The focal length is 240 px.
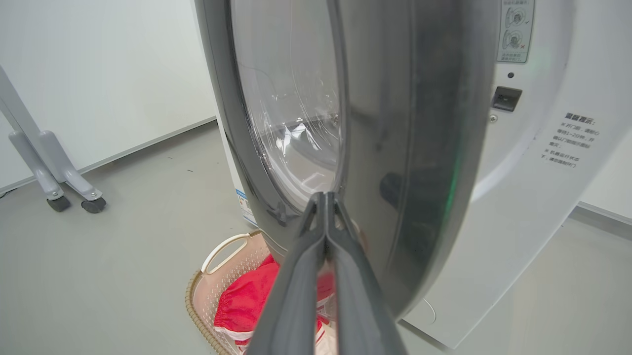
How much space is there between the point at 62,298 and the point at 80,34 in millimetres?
731

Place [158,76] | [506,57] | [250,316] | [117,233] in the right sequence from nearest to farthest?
[506,57] < [250,316] < [117,233] < [158,76]

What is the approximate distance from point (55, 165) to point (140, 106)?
0.33m

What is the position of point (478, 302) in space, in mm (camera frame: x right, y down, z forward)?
(230, 150, 334)

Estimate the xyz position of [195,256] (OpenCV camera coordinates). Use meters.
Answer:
(-0.318, 0.159, 0.632)

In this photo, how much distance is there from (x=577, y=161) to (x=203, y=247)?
0.72m

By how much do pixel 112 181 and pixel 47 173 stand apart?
0.702ft

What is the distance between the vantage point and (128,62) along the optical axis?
0.79 metres

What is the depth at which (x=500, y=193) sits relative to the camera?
0.25m

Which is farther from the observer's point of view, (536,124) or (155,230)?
(155,230)

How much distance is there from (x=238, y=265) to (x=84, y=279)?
0.45 metres

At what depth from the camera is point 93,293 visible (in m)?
0.54

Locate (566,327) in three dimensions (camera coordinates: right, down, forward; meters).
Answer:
(0.503, 0.262, 0.451)

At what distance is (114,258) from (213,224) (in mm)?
261

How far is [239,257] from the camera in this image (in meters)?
0.45

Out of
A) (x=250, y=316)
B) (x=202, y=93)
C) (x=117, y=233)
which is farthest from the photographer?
(x=202, y=93)

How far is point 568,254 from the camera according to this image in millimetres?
590

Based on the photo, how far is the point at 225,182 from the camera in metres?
0.90

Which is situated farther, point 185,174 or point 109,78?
point 185,174

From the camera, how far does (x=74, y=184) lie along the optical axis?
0.75 meters

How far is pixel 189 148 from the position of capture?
1.15 m

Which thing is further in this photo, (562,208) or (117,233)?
(117,233)

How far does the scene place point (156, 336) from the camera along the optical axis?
47.0 cm
